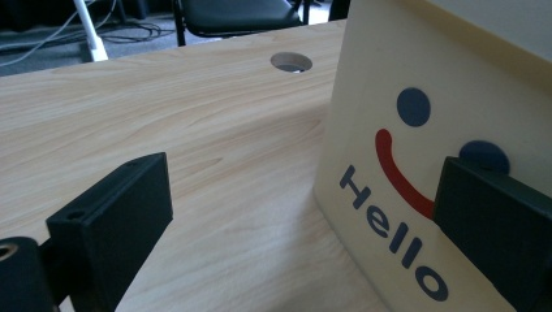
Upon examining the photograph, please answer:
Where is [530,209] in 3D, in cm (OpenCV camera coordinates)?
(5.7, 1.2, 6.3)

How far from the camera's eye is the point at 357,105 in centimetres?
12.3

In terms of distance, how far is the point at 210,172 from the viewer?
20.6 centimetres

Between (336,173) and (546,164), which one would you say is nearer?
(546,164)

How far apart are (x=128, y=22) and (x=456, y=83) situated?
2.072m

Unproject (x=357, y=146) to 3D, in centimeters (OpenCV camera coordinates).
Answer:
(3.9, -0.5, 13.4)

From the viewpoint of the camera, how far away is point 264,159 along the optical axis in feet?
0.721

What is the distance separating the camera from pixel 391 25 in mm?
93

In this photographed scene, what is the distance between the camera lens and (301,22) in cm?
92.7

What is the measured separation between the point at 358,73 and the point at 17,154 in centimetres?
24.0

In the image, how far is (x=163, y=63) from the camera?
1.011 feet

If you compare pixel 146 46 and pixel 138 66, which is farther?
pixel 146 46

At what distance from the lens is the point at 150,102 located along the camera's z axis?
0.848 ft

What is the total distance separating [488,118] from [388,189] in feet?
0.163

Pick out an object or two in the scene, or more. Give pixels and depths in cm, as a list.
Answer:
- bin (456, 83): 8.0 cm

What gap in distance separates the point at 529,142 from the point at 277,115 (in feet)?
0.664

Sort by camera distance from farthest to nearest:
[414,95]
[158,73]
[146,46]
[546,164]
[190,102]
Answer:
1. [146,46]
2. [158,73]
3. [190,102]
4. [414,95]
5. [546,164]

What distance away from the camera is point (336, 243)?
17.4 centimetres
